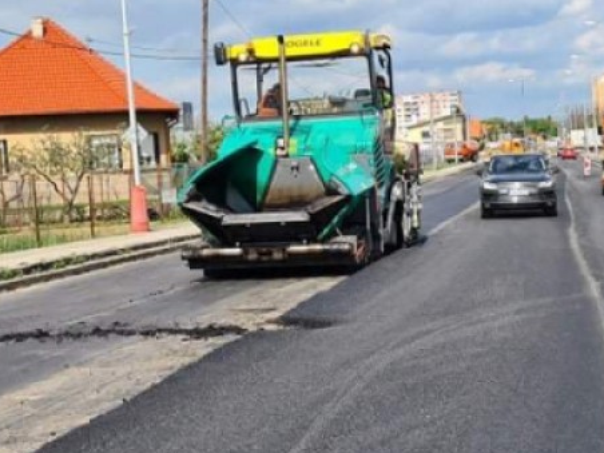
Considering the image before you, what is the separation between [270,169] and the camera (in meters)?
15.1

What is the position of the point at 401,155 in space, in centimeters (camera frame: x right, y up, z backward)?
(178, 127, -1940)

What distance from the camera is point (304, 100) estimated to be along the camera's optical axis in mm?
16451

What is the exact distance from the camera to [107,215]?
118 feet

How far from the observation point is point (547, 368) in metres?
8.20

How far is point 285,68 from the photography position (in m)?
16.2

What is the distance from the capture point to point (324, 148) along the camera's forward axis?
15.2 meters

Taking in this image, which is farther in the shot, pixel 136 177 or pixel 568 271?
pixel 136 177

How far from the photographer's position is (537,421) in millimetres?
6654

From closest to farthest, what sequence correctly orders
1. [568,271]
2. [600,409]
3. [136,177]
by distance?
[600,409] → [568,271] → [136,177]

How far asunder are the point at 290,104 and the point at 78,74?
95.4ft

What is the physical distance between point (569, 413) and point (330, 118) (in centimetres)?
956

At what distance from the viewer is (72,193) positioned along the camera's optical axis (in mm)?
35877

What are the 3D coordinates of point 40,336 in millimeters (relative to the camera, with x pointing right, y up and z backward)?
(-2655, -1114, -11015)

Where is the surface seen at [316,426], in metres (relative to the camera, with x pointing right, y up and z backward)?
(0.09, -1.23, -6.68)

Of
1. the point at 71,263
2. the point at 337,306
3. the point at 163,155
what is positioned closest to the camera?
the point at 337,306

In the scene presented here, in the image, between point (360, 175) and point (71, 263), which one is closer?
point (360, 175)

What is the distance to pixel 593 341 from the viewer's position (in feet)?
30.6

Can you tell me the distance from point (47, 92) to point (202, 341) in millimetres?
34636

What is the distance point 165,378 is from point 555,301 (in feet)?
16.7

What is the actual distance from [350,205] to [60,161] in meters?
23.5

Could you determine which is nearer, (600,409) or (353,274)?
(600,409)

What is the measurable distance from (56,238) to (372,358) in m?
19.3
